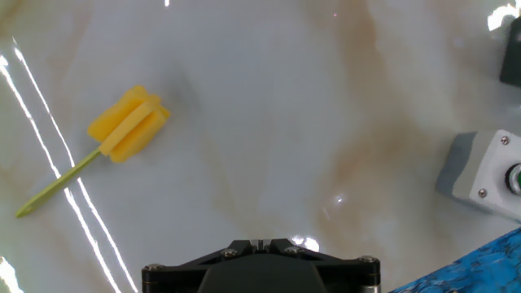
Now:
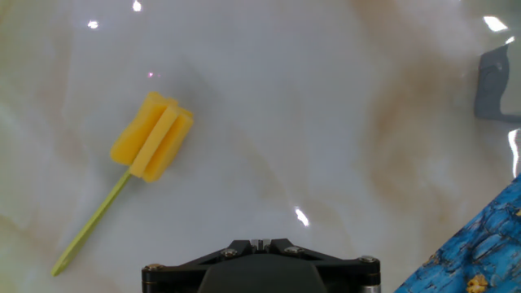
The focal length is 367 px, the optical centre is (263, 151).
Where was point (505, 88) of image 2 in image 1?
[461, 172]
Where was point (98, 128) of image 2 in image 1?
[89, 103]
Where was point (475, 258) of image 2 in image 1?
out of view
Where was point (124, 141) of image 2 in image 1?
[100, 120]
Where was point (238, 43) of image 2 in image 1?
[229, 62]
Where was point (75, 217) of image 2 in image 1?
[47, 173]
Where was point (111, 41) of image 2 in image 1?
[121, 32]
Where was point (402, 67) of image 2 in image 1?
[375, 124]
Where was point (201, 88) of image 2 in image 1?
[186, 92]
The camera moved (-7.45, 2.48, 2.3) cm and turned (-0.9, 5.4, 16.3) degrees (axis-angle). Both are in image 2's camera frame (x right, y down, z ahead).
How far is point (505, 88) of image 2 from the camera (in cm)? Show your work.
Same point in image 1: (461, 172)
Lens distortion: small
With the camera's turn undone = (461, 172) rotated by (0.9, -5.4, -16.3) degrees = (416, 116)
Disparity in x = 416 - 505 = -89 px
Pixels from centre = 416 - 263 = 153 px
Depth = (focal length * move right - pixels from centre * move ahead) / disparity = (367 * (-7.45) - 153 * 2.3) / (-89) = (-2734.15 - 351.9) / (-89) = -3086.05 / (-89) = 34.7 cm
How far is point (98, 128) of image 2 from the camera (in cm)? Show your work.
Same point in image 1: (89, 103)
Lens distortion: small
With the camera's turn undone = (89, 103) rotated by (0.9, -5.4, -16.3) degrees = (37, 153)
Disparity in x = 37 - 98 = -61 px
Pixels from centre = 37 - 263 = -226 px
Depth = (focal length * move right - pixels from centre * move ahead) / disparity = (367 * (-7.45) - (-226) * 2.3) / (-61) = (-2734.15 - (-519.8)) / (-61) = -2214.35 / (-61) = 36.3 cm
